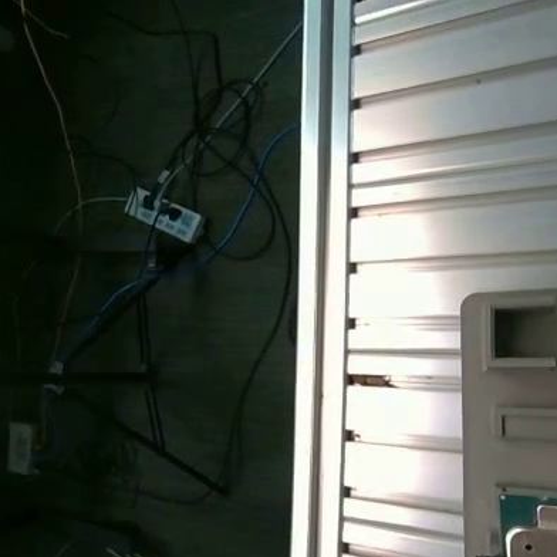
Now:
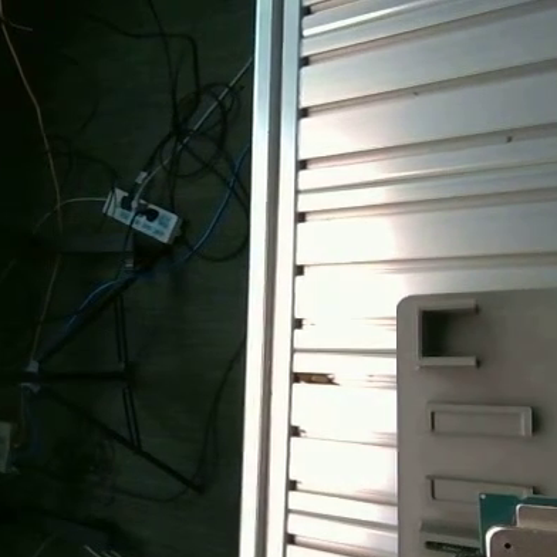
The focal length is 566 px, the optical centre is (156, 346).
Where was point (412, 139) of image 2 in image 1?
[475, 129]
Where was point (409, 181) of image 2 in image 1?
[473, 173]
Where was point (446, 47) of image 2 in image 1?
[511, 31]
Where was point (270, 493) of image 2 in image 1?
[323, 500]
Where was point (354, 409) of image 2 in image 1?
[413, 413]
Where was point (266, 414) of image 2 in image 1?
[318, 417]
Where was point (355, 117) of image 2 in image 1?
[412, 107]
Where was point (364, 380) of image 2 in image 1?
[423, 382]
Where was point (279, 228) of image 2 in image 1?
[330, 224]
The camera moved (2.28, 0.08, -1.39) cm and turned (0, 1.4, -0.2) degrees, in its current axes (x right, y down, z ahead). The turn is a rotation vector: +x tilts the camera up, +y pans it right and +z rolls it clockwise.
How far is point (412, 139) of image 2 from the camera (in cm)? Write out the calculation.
Match in image 1: (475, 129)
Lens distortion: small
With the camera's turn undone = (475, 129) rotated by (0, -1.4, 0.2) degrees = (458, 133)
Shift in x = 458 - 412 = 46 px
Pixels from centre = 458 - 156 = 302 px
Depth = (focal length * move right - pixels from centre * move ahead) / shift = (566 * 2.28 - 302 * (-1.39)) / 46 = (1290.48 - (-419.78)) / 46 = 1710.26 / 46 = 37.2 cm
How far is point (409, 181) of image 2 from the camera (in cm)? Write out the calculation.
Match in image 1: (473, 173)
Lens distortion: small
With the camera's turn undone = (473, 173) rotated by (0, -1.4, 0.2) degrees = (456, 176)
Shift in x = 456 - 409 = 47 px
Pixels from centre = 456 - 156 = 300 px
Depth = (focal length * move right - pixels from centre * move ahead) / shift = (566 * 2.28 - 300 * (-1.39)) / 47 = (1290.48 - (-417)) / 47 = 1707.48 / 47 = 36.3 cm
